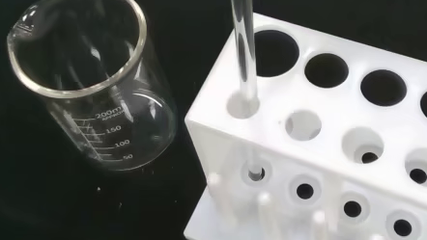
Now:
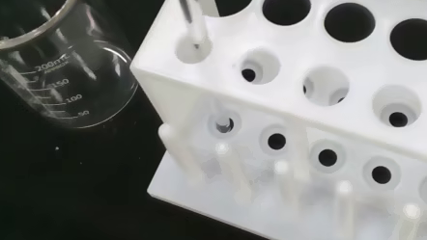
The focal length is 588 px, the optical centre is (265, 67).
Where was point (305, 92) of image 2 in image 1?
[343, 149]
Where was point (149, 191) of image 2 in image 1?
[185, 234]
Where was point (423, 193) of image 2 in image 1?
out of view
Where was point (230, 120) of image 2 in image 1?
[262, 169]
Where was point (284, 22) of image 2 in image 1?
[324, 84]
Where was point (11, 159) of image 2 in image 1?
[55, 197]
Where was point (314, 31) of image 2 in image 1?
[352, 94]
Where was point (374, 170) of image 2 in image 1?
[395, 223]
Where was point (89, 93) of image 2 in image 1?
[134, 138]
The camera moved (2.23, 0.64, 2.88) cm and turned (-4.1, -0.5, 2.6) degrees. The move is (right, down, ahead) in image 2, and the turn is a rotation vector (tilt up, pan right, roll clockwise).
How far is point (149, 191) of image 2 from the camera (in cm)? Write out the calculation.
Match in image 1: (185, 234)
Lens distortion: small
Corrected for the turn = (185, 234) rotated by (4.1, 0.5, -2.6) degrees = (198, 192)
Parallax in x = 198 - 149 = 49 px
Pixels from centre = 198 - 265 = -67 px
Depth = (focal length · move right - pixels from centre · move ahead) / parallax = (588 · 2.23 - (-67) · 2.88) / 49 = (1311.24 - (-192.96)) / 49 = 1504.2 / 49 = 30.7 cm
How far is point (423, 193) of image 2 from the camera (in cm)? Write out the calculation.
Match in image 1: out of view, so can't triangulate
Estimated depth ≈ 29.3 cm
